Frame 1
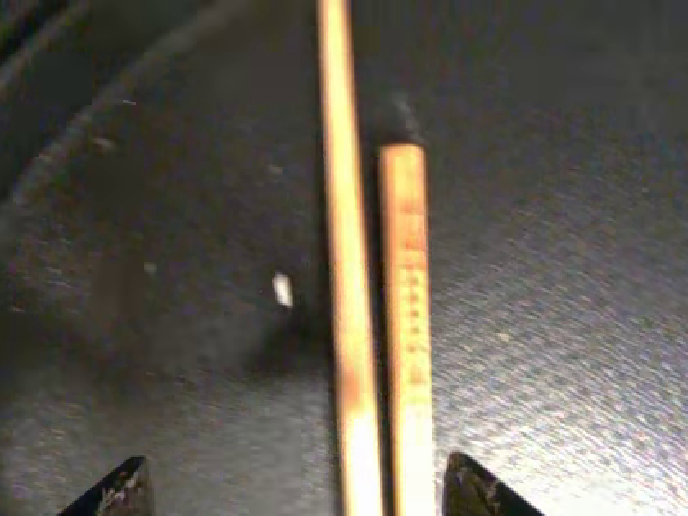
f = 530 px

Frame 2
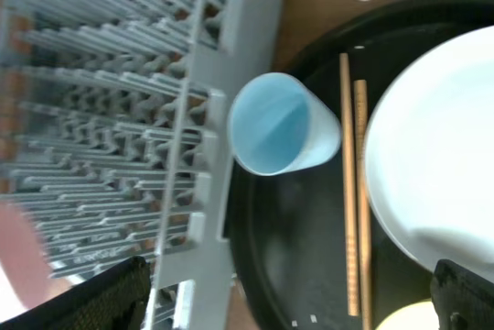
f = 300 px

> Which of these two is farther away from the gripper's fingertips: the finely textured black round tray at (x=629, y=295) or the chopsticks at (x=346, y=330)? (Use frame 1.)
the finely textured black round tray
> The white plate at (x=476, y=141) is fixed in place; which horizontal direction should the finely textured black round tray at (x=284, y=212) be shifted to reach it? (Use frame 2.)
right
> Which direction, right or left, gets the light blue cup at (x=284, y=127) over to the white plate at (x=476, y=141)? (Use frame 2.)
right
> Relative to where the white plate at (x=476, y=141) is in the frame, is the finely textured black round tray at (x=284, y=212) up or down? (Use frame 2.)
down
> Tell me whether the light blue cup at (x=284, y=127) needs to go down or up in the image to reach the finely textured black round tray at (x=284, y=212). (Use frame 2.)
down
